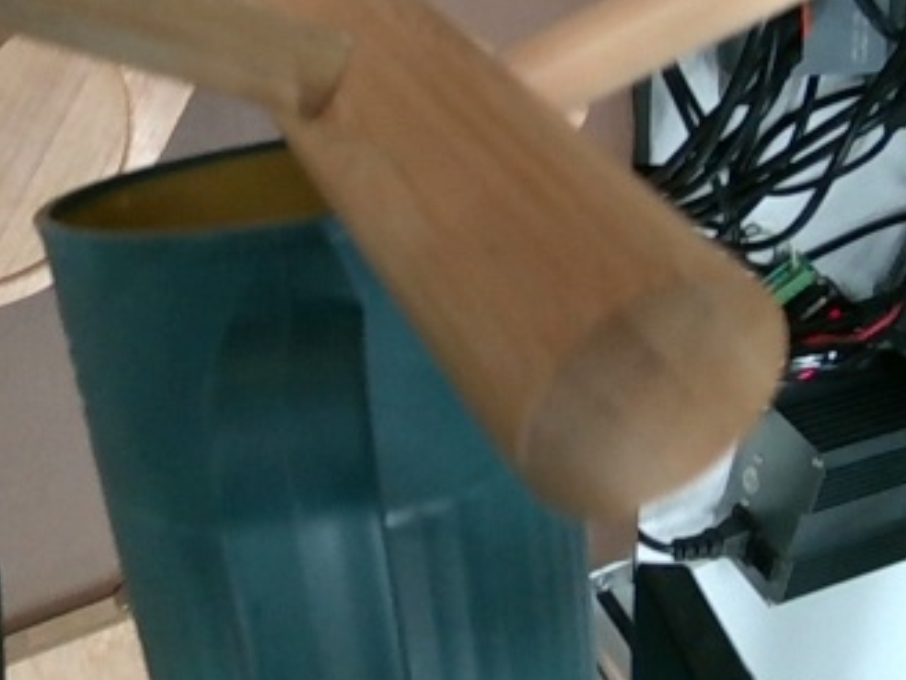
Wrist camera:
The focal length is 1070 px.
how should the end effector move to reach the thick wooden peg at x=446, y=208, relative to itself
Report lengths in meters. No need to be exact. Just the number. Count right and down and forward as positive.
Answer: (0.02, -0.07, -0.07)
What's the left-right and up-down distance between where the gripper is pointing and the cup at x=321, y=512, in meters? No need to be exact. Just the number. Count right and down as positive.
Answer: (0.00, -0.04)
i need the depth for the cup at x=321, y=512
Report lengths in meters. No need to be exact. Just the number.
Answer: 0.11
